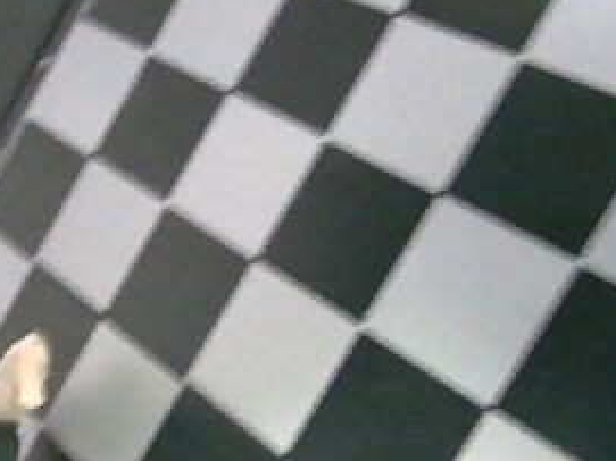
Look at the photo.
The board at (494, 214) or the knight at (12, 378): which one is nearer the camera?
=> the board
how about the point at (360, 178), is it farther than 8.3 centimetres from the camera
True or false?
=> true
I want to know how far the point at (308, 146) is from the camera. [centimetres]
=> 20.3 centimetres
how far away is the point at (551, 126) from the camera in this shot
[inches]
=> 7.0 inches
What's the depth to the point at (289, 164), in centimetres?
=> 20.4 centimetres
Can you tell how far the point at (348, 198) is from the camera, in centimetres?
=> 19.4 centimetres
